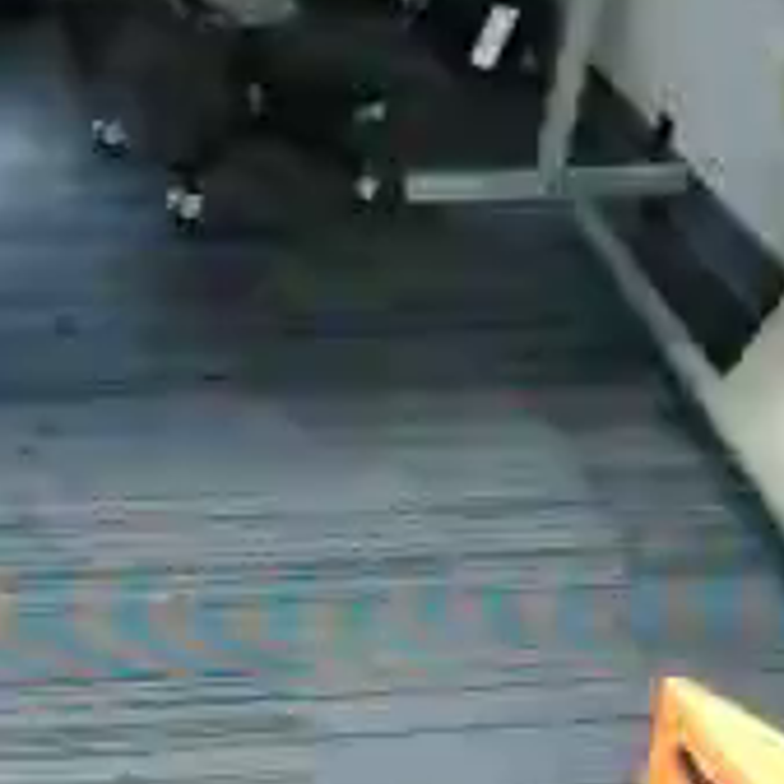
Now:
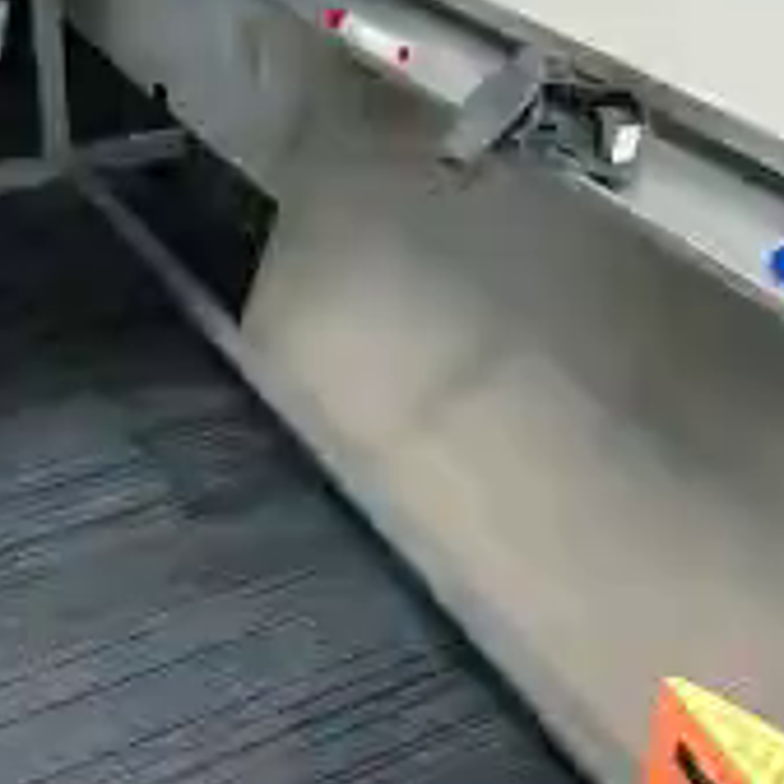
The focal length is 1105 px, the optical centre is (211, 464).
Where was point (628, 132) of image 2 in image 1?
out of view
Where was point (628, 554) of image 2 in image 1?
out of view
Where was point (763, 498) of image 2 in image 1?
out of view
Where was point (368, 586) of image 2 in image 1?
out of view
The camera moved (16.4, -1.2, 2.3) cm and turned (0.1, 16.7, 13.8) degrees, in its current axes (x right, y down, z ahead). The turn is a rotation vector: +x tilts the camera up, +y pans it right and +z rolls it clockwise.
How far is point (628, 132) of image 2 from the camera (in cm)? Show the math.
Same point in image 1: out of view, so can't triangulate
Depth by eye ≈ 76.4 cm
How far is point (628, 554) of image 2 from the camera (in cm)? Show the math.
Same point in image 1: out of view, so can't triangulate
Depth by eye ≈ 110.7 cm
